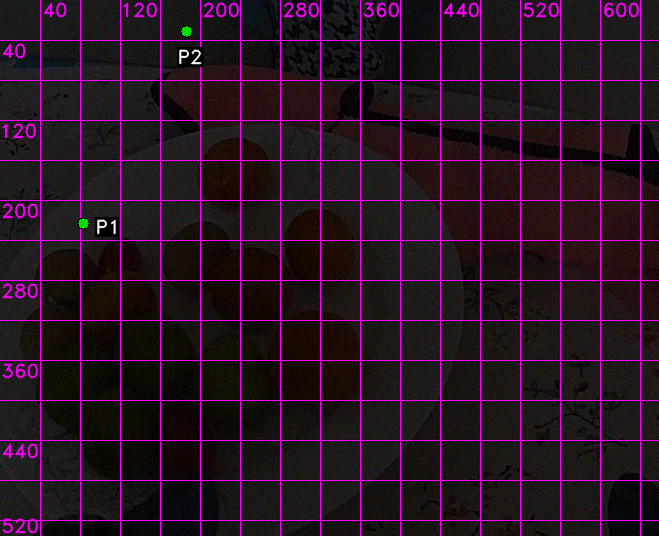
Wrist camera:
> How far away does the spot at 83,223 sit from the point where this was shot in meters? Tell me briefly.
Depth: 0.309m.
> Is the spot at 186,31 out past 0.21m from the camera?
Yes.
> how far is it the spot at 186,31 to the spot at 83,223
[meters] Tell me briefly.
approx 0.162m
